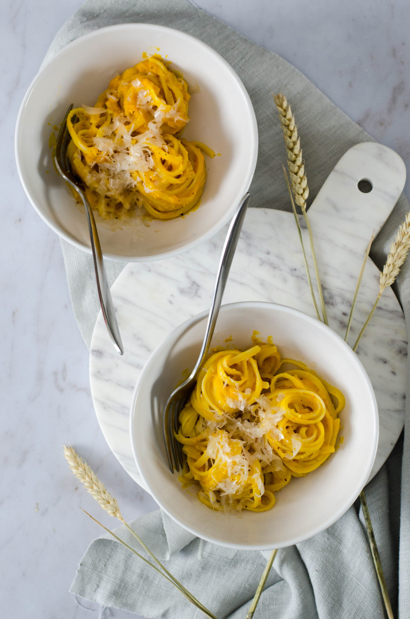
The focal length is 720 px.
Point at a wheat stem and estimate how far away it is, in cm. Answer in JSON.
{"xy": [299, 178], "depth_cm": 52.6}
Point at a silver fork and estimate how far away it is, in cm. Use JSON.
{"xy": [212, 317], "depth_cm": 47.4}
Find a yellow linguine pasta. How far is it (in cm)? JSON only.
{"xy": [255, 427], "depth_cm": 48.9}
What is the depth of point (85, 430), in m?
0.62
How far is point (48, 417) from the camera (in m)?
0.62
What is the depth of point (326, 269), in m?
0.54
